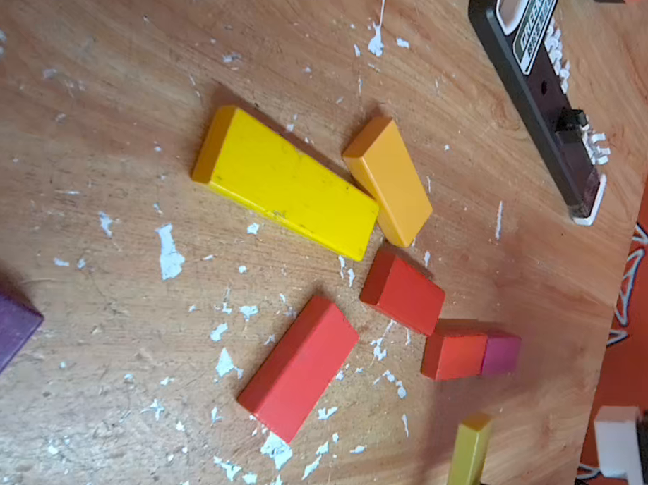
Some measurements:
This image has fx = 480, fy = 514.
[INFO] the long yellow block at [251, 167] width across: 2.9cm.
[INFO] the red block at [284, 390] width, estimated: 3.2cm.
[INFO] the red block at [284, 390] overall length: 6.0cm.
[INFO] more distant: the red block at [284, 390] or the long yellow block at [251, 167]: The red block.
